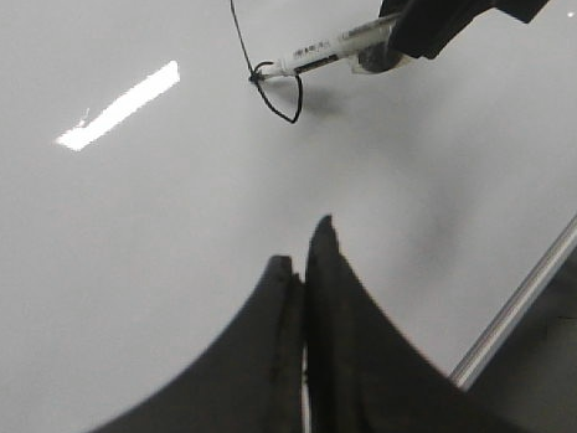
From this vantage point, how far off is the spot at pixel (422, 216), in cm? 42.6
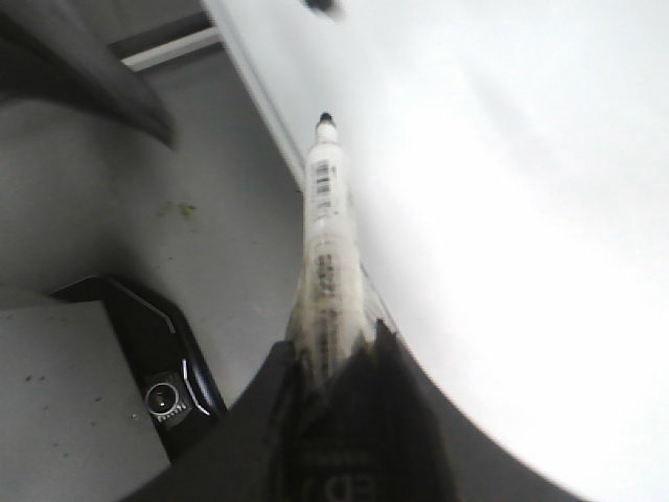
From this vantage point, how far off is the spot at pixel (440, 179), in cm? 33.3
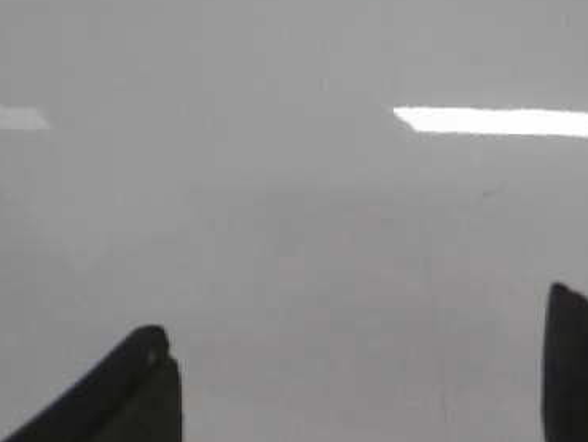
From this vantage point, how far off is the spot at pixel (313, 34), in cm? 35.4
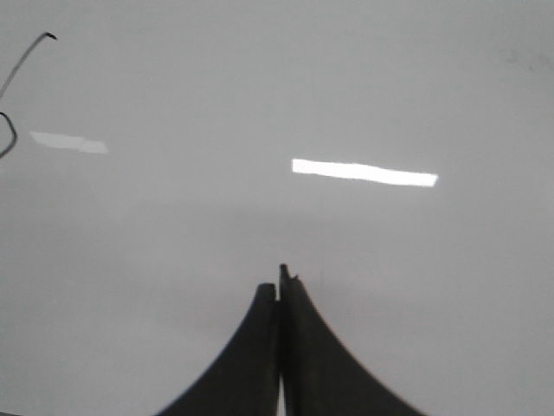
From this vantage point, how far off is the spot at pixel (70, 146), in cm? 35.0
